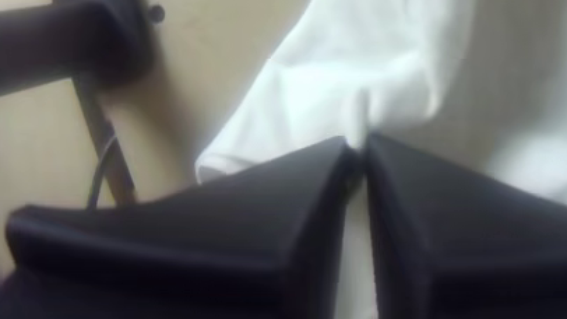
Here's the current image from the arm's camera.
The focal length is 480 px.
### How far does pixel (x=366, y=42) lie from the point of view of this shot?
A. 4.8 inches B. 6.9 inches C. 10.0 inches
A

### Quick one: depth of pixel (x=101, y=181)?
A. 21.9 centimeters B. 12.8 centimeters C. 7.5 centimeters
A

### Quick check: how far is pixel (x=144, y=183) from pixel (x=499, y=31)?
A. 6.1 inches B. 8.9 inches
A

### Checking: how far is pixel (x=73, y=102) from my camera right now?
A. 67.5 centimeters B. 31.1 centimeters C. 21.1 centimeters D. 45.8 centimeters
C

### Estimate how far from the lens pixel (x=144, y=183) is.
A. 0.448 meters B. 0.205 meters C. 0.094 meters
B

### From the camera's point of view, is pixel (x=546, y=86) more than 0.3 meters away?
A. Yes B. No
B

